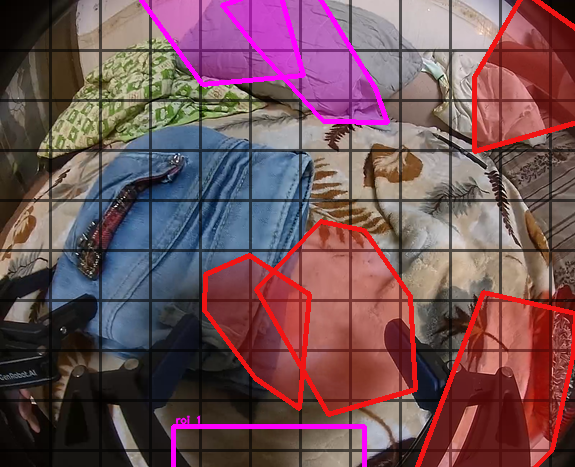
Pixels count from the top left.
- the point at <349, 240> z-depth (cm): 20
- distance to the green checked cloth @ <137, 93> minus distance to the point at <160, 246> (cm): 18
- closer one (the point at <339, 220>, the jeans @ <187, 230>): jeans @ <187, 230>
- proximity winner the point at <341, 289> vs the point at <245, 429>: point at <245, 429>
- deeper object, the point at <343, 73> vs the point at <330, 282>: point at <343, 73>
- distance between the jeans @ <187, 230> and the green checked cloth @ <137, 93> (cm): 47
